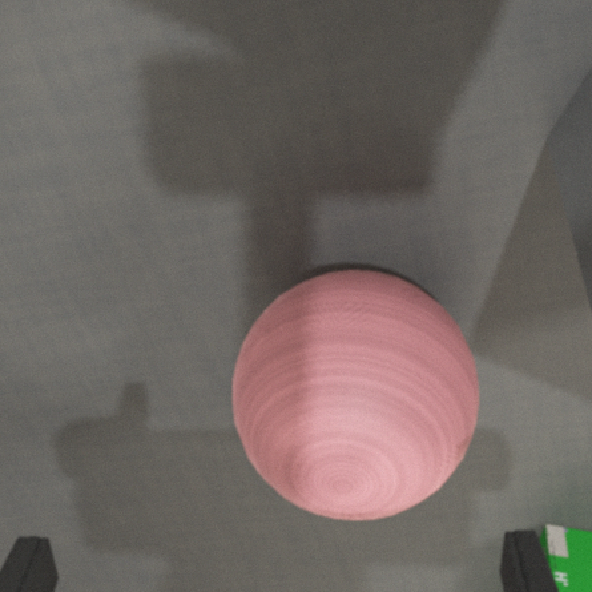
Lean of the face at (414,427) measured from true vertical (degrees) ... 53°
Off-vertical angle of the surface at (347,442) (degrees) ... 67°
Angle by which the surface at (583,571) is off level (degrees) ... 90°
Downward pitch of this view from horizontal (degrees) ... 54°
